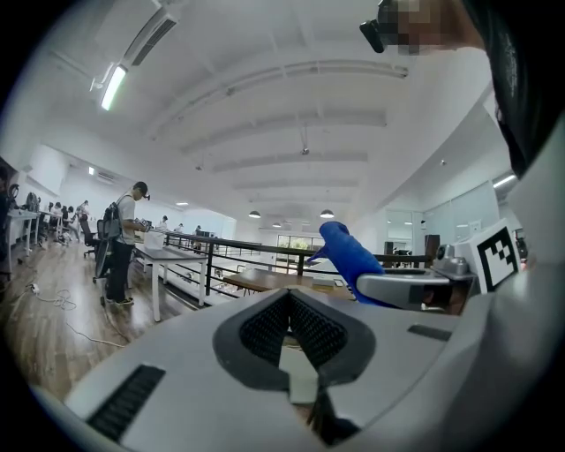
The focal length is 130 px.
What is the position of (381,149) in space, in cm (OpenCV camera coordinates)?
(209.1, -164.3, 228.8)

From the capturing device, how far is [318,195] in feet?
17.477

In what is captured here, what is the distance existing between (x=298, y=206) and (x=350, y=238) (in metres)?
6.129

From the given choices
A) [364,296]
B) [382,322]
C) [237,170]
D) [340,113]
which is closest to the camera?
[382,322]

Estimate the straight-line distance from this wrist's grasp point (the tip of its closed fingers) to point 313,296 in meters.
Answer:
0.022

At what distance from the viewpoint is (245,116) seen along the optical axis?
2.283 metres

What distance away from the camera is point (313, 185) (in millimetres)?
4625

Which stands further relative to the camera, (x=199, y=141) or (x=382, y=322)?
(x=199, y=141)

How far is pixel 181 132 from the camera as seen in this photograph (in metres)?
2.382

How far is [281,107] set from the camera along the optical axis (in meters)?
2.076

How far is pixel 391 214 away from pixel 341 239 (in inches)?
176.68

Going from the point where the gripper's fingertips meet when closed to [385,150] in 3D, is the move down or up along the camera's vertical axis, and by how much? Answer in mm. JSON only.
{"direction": "up", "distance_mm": 1592}

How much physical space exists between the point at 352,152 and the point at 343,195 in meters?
2.172

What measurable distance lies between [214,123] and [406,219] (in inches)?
223.89

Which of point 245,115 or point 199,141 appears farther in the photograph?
point 199,141

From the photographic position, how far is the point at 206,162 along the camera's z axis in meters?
3.791

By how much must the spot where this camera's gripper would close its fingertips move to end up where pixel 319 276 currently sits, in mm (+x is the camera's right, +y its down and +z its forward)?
(308, 427, 1067)

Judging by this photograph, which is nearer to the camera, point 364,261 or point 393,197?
point 364,261

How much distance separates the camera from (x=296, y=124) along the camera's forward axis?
240.8 cm

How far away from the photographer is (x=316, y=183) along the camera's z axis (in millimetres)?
4551

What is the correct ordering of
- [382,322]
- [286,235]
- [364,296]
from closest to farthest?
[382,322] < [364,296] < [286,235]

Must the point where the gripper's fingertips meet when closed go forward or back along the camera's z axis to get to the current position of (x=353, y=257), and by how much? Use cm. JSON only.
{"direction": "forward", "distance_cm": 3.7}

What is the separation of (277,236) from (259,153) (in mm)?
3939

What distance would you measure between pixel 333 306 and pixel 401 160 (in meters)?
2.673

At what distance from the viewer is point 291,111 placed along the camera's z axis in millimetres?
2174

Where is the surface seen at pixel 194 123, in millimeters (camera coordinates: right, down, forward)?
(-2021, -2289, 2204)

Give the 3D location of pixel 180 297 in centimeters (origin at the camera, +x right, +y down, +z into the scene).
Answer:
(-162.5, 113.2, 160.9)
